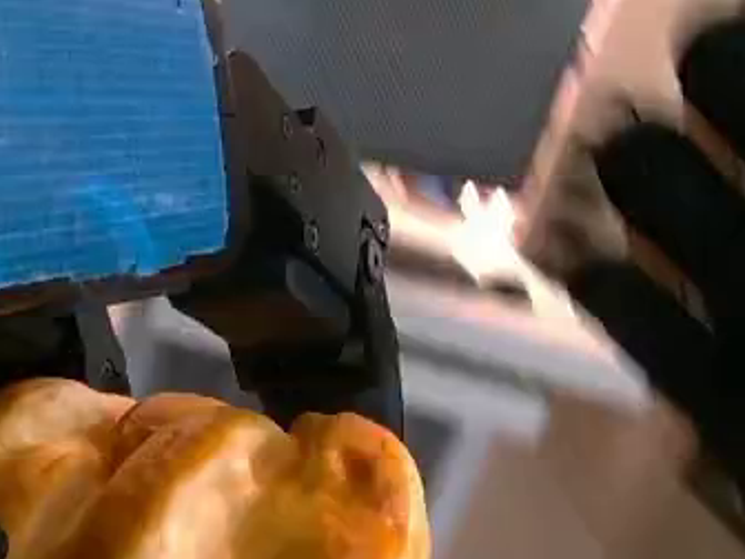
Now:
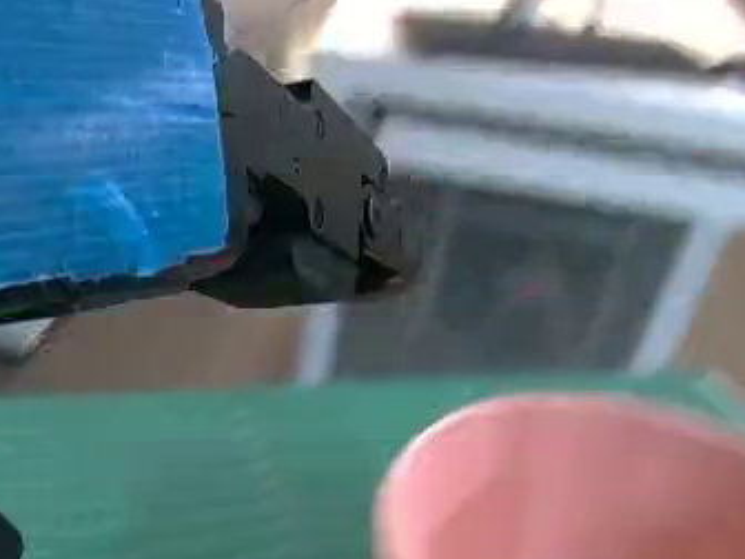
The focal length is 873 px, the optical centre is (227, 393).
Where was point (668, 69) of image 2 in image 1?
[451, 282]
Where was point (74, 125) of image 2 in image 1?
moved
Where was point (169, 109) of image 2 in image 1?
moved
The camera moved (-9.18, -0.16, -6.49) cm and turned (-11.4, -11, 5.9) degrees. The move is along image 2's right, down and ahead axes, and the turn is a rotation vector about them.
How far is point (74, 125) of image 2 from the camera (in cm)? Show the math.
Match in image 1: it moved, so can't triangulate
Depth ≈ 6.8 cm
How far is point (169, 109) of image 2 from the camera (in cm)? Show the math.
Match in image 1: it moved, so can't triangulate
Depth ≈ 7.6 cm
